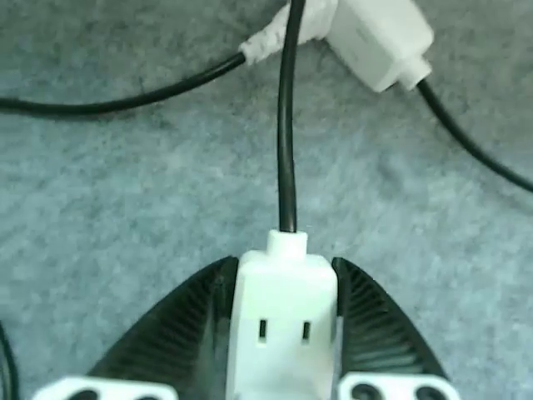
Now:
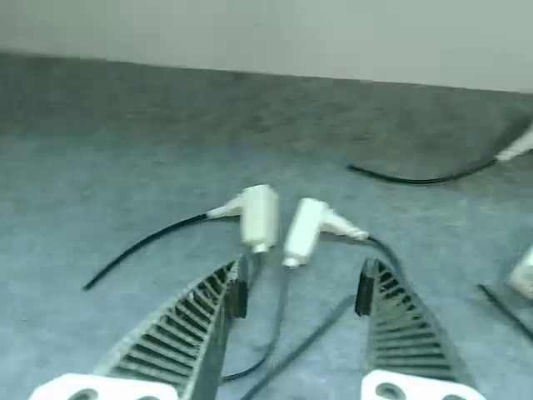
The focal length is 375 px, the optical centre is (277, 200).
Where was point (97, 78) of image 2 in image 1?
out of view
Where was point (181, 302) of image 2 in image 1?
on the gripper
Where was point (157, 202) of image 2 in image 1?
out of view
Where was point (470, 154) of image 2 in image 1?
[121, 59]
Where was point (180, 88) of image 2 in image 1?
out of view
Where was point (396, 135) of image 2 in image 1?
out of view
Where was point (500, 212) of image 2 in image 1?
[171, 183]
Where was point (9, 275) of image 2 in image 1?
out of view
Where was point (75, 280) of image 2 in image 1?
out of view
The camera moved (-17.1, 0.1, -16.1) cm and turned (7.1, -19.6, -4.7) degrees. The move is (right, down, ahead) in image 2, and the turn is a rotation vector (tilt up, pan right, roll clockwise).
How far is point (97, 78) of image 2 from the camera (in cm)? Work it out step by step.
In image 1: out of view, so can't triangulate
Estimated depth ≈ 45.5 cm
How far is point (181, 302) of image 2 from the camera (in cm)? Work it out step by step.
In image 1: it moves with the camera, so can't triangulate
Estimated depth ≈ 10.3 cm
